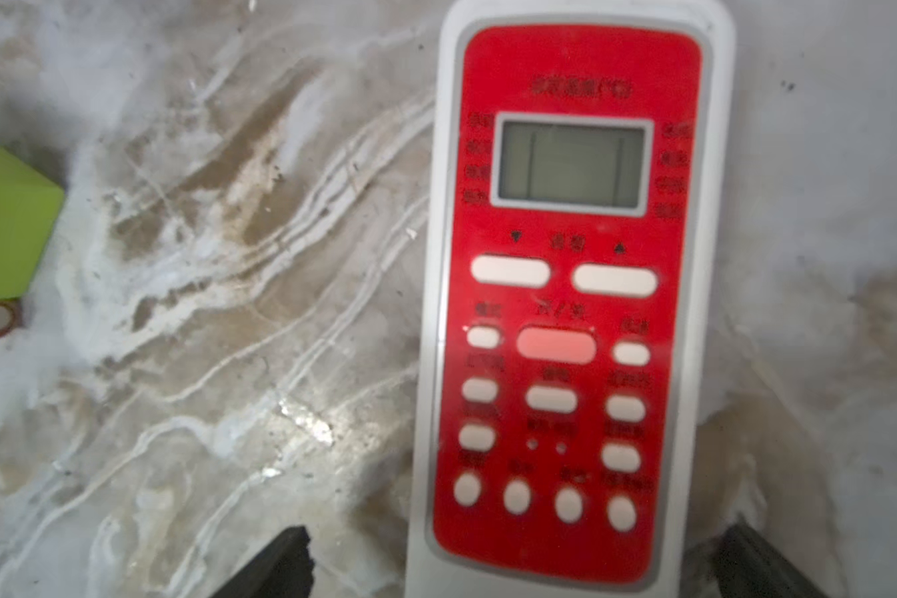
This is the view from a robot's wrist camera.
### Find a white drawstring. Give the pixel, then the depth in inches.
There isn't a white drawstring in this view.

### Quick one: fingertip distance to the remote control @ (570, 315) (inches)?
About 2 inches.

